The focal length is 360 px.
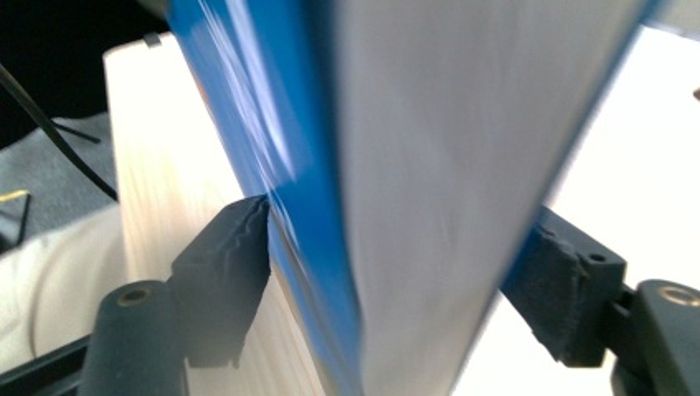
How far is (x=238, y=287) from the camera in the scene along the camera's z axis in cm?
7.7

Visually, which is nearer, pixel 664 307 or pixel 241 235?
pixel 664 307

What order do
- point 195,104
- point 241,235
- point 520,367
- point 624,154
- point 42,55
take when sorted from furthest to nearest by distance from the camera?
point 42,55, point 195,104, point 624,154, point 520,367, point 241,235

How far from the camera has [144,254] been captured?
0.878 ft

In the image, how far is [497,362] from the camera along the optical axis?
0.641 ft

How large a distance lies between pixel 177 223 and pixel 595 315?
0.935 feet

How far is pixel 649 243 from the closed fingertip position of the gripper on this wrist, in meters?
0.227

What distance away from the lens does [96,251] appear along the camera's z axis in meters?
0.331

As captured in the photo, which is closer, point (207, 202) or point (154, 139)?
point (207, 202)

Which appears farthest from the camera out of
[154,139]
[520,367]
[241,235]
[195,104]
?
[195,104]

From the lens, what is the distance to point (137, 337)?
2.12 inches

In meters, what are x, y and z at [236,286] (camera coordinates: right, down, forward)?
(-0.024, 0.019, 0.077)

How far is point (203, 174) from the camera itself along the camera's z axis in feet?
1.062

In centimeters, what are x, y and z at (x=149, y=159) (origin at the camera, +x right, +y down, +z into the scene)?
(-19.4, -3.7, 34.6)

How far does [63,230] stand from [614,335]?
1.445ft

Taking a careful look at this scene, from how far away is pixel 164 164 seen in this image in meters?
0.339

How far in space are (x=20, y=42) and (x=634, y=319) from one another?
1478 millimetres

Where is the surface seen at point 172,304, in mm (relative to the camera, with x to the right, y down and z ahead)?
(-31, 19, 62)

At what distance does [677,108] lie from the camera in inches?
12.77

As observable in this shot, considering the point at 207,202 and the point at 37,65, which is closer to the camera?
the point at 207,202

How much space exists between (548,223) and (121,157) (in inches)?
15.24

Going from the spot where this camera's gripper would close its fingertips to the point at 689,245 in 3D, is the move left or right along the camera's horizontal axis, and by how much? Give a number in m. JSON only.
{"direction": "right", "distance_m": 0.211}

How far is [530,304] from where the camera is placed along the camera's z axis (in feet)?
0.267

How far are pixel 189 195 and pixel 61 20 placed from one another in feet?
3.781

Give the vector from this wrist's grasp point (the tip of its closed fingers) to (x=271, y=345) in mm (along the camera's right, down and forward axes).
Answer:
(-55, 82, 101)

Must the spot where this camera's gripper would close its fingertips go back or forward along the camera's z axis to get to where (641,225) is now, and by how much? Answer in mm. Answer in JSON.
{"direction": "forward", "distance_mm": 132}

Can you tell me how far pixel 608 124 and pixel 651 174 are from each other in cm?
6.5
